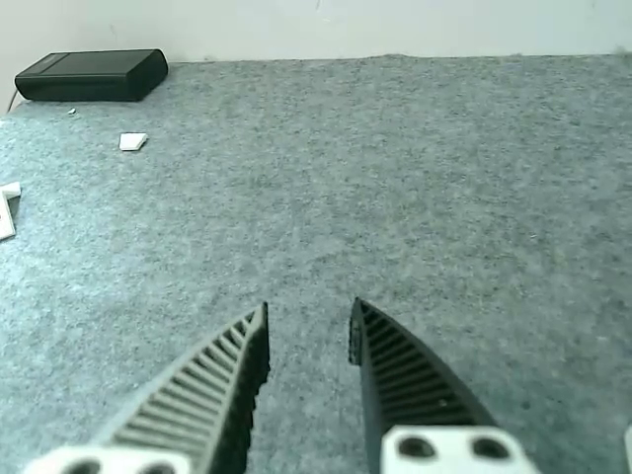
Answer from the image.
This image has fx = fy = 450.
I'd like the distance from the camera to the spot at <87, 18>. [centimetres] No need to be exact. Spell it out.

forty-four centimetres

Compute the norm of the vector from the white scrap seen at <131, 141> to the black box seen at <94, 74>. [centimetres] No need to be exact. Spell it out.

ten centimetres

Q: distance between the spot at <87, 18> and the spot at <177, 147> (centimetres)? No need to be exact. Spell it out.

twenty-three centimetres

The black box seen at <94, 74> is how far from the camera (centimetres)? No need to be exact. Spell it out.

thirty-eight centimetres

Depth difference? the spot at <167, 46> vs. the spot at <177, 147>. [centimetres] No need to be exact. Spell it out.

twelve centimetres

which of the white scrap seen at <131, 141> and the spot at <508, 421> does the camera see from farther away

the white scrap seen at <131, 141>

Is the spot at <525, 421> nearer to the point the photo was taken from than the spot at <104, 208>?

yes

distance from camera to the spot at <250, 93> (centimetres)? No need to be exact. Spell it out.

thirty-seven centimetres

